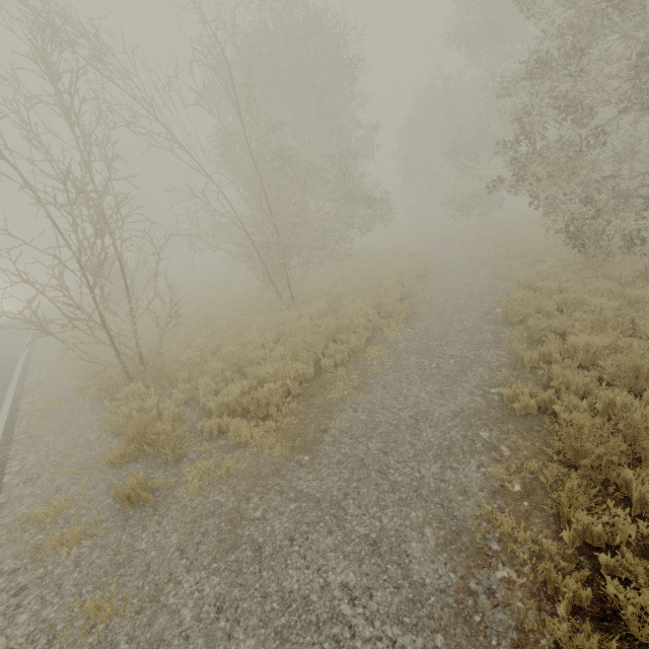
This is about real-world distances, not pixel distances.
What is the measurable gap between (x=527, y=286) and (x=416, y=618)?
10297 mm

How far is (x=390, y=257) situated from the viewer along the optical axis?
60.2ft

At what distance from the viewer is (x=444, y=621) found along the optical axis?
3119 millimetres

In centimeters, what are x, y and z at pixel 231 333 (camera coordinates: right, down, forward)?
(-302, 28, 1057)

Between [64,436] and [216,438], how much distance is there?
384 cm

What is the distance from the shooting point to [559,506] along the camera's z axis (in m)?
3.85

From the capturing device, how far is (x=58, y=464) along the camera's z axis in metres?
6.31

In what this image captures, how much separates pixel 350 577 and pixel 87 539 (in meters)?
3.75

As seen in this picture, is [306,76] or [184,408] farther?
[306,76]

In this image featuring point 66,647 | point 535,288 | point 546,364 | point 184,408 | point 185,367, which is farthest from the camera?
point 535,288

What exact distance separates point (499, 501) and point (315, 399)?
3946 millimetres

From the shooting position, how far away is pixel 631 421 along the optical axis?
455 centimetres

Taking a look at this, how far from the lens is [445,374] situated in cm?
723

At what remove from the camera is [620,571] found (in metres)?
3.23

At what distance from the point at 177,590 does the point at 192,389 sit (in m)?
5.10

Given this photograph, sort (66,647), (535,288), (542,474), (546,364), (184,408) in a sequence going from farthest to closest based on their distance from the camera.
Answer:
1. (535,288)
2. (184,408)
3. (546,364)
4. (542,474)
5. (66,647)

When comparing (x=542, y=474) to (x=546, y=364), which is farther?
(x=546, y=364)

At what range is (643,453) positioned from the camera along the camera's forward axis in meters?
4.21

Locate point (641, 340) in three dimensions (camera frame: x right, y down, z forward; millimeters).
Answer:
(6245, 310, 6395)

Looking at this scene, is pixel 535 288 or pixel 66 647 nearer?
pixel 66 647

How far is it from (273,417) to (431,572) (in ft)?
13.4

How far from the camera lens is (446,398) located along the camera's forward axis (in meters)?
6.44
